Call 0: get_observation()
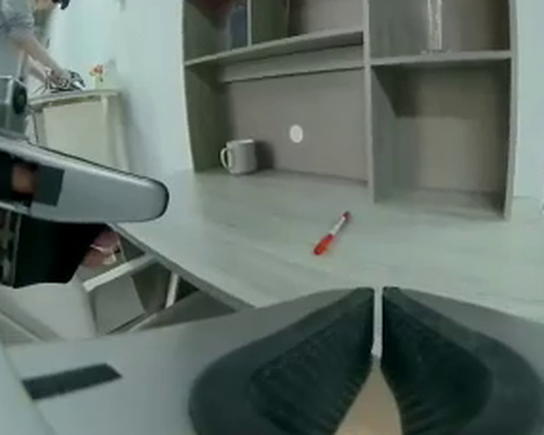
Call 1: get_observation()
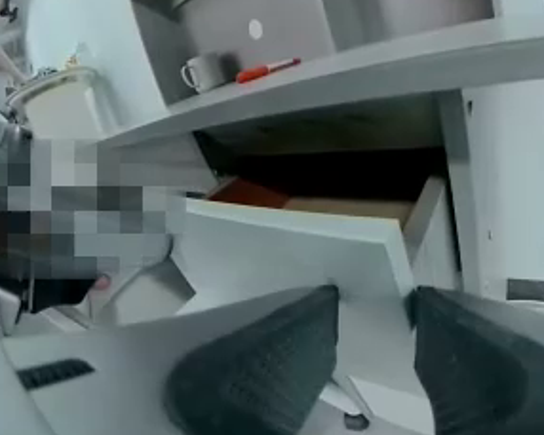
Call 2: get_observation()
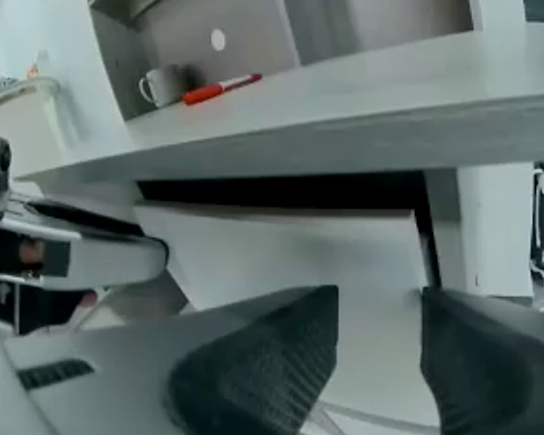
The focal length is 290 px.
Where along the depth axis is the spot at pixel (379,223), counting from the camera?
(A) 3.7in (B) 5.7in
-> (A)
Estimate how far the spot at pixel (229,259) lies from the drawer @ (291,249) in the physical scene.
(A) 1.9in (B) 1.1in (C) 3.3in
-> (A)
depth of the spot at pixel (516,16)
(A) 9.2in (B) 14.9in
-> (A)
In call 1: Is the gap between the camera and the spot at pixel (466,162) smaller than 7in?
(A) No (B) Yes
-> (B)
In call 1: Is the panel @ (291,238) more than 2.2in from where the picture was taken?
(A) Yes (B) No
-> (A)
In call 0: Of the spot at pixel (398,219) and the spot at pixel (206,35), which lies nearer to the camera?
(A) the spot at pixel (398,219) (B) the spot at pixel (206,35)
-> (A)
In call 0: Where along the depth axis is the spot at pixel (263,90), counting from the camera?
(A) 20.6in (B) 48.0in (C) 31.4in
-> (C)
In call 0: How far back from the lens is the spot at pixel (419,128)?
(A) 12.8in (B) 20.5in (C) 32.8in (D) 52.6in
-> (B)
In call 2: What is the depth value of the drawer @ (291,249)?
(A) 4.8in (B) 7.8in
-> (A)
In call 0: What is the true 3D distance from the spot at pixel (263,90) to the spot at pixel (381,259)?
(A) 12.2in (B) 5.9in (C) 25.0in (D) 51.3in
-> (C)
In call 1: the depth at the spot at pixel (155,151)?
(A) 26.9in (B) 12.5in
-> (B)
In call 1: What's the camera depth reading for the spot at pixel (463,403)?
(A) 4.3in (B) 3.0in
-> (B)
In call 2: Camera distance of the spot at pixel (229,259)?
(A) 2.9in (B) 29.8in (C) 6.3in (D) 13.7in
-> (C)
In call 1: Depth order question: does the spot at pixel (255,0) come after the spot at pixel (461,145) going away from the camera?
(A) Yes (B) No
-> (A)
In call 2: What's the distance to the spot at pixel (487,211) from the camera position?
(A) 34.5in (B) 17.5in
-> (B)
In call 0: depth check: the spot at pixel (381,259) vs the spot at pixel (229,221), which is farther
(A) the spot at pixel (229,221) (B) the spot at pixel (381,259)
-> (A)
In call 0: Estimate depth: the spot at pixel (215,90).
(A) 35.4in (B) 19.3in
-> (A)
